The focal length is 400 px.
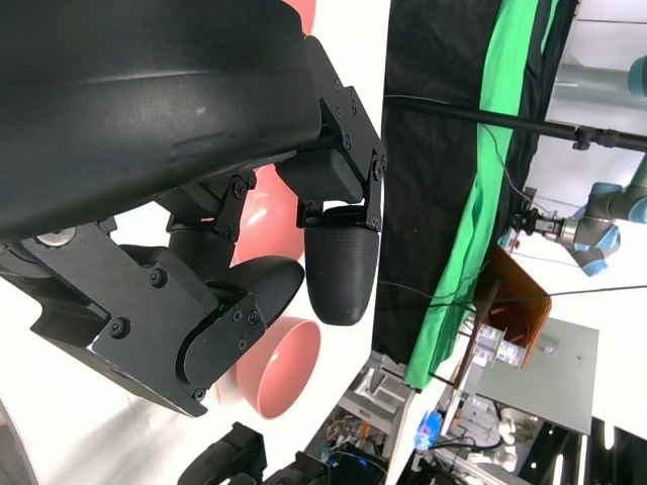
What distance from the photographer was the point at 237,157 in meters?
0.078

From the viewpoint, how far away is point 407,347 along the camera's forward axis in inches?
40.55

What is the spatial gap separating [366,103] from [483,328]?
0.671 meters

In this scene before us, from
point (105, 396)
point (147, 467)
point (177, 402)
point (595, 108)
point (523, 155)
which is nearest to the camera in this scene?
point (177, 402)

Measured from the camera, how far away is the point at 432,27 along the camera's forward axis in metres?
0.711

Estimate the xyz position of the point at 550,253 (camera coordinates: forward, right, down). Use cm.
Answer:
(163.2, 90.8, 4.3)

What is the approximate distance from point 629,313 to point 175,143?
6.717 ft

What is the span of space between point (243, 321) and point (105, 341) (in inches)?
1.52

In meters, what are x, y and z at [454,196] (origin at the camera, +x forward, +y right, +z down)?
(0.835, 0.262, -0.096)

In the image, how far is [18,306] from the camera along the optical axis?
237mm

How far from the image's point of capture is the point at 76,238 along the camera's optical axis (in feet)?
0.224

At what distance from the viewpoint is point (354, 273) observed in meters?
0.137

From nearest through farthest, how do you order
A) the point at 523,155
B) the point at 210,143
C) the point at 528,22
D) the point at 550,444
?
the point at 210,143, the point at 528,22, the point at 523,155, the point at 550,444

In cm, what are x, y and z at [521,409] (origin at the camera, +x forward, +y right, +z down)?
(125.5, 60.7, 52.9)

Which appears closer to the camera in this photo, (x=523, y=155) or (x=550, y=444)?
(x=523, y=155)

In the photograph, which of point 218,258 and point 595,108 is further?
point 595,108

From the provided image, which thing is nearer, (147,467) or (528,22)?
(147,467)

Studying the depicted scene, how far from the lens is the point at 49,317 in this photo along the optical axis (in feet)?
0.269

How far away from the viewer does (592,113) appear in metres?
1.339

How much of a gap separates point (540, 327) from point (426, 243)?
38.0cm

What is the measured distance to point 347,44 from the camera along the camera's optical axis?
1.492 ft

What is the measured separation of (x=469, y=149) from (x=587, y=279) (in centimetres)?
121.4

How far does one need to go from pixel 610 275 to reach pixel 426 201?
1.224 m
